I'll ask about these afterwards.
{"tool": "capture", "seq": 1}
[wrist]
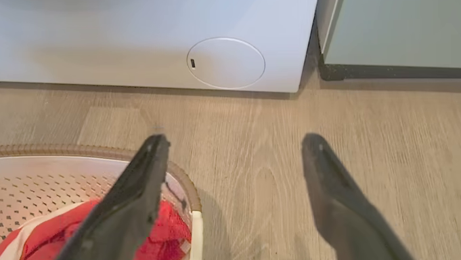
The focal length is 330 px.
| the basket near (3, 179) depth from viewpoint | 14.8 inches |
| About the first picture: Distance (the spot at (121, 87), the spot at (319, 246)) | 15.4 inches |
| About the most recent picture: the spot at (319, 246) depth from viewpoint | 17.4 inches |
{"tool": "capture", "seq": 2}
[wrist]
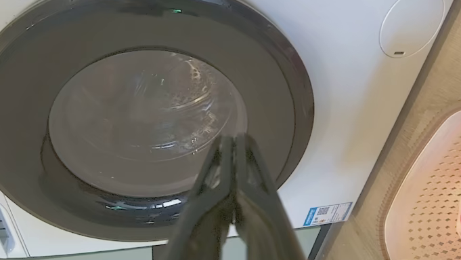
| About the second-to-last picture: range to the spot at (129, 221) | 3.3 inches |
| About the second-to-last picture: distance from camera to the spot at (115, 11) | 15.2 inches |
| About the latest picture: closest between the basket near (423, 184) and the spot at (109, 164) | the basket near (423, 184) |
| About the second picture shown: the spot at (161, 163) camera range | 23.9 inches |
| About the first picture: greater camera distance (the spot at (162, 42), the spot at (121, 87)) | the spot at (121, 87) |
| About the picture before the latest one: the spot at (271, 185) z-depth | 18.9 inches |
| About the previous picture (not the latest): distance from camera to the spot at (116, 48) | 17.7 inches |
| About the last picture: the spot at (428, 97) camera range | 23.1 inches |
